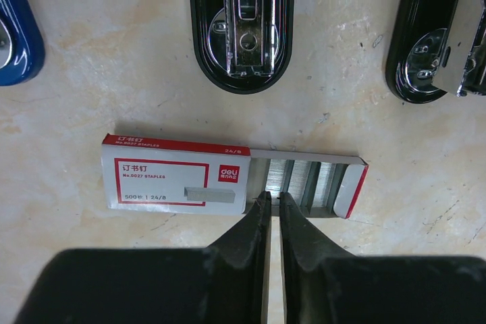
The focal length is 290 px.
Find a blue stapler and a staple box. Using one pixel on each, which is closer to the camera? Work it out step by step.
Blue stapler: pixel (5, 34), depth ≈ 10.8 cm
Staple box: pixel (173, 183), depth ≈ 14.4 cm
Compare the depths: 10.8 < 14.4
Answer: blue stapler
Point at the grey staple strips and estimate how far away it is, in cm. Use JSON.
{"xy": [297, 178], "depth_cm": 16.1}
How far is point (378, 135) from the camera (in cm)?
15.9
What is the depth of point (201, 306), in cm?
3.0
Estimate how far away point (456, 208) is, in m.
0.197
